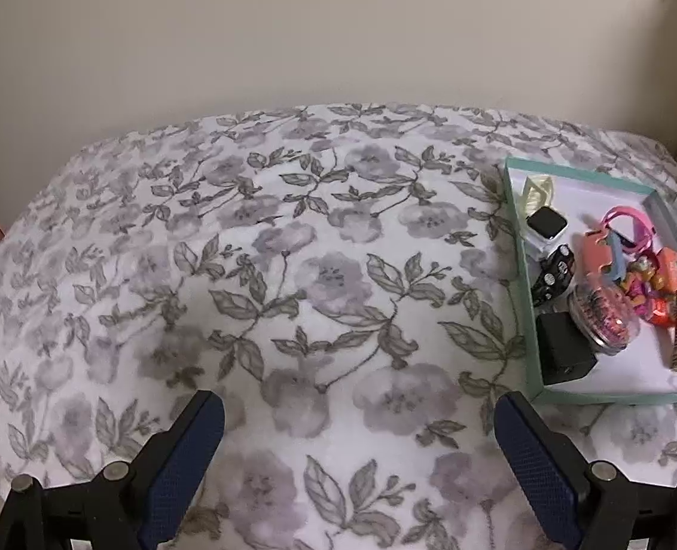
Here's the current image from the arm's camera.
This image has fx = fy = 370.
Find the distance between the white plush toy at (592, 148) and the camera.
Not found
distance camera the floral blanket at (268, 273)
~0.357 m
